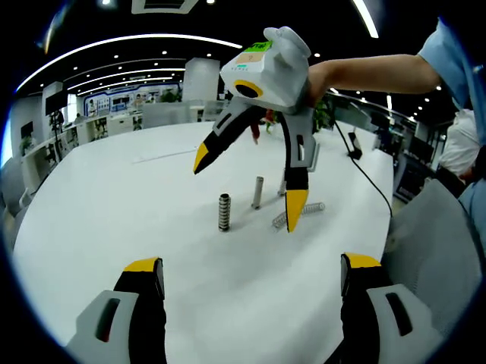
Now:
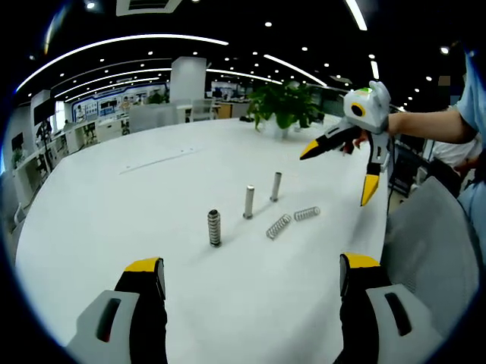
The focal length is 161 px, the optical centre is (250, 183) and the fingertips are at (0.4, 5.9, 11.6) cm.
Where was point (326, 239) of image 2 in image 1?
[330, 233]
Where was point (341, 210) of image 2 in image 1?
[345, 208]
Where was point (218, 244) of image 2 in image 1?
[226, 229]
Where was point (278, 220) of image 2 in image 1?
[284, 211]
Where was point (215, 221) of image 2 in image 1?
[226, 205]
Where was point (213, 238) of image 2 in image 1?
[222, 222]
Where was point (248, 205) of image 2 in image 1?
[257, 195]
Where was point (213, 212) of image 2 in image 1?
[224, 196]
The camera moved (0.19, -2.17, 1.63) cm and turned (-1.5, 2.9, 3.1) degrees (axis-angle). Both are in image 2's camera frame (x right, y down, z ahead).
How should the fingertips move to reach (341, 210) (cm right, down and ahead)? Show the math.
In image 1: (345, 208)
Lens distortion: significant, but it mostly cancels in the depth
With the camera's turn undone = (345, 208) rotated by (1.5, -2.9, -3.1) degrees = (335, 198)
Parallax in y = 198 − 210 = -12 px
Pixels from centre = 198 − 183 = 15 px
Depth = (focal length × move down − pixels from centre × move ahead) / parallax = (161 × (-2.17) − 15 × 1.63) / (-12) = (-349.37 − 24.45) / (-12) = -373.82 / (-12) = 31.2 cm
Right of the camera ≈ 20.2 cm
Down from the camera ≈ 5.9 cm
Offset = (right, down, depth) − fingertips = (20.2, 5.9, 31.2) − (0.4, 5.9, 11.6) = (19.8, 0.0, 19.6) cm
Between the fingers? no
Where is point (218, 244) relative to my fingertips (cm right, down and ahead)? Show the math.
In image 1: (226, 229)
Lens distortion: too large to triangulate
Estimated depth ≈ 21.0 cm
Right of the camera ≈ -4.4 cm
Down from the camera ≈ 8.5 cm
Offset = (right, down, depth) − fingertips = (-4.4, 8.5, 21.0) − (0.4, 5.9, 11.6) = (-4.8, 2.6, 9.4) cm
Between the fingers? no
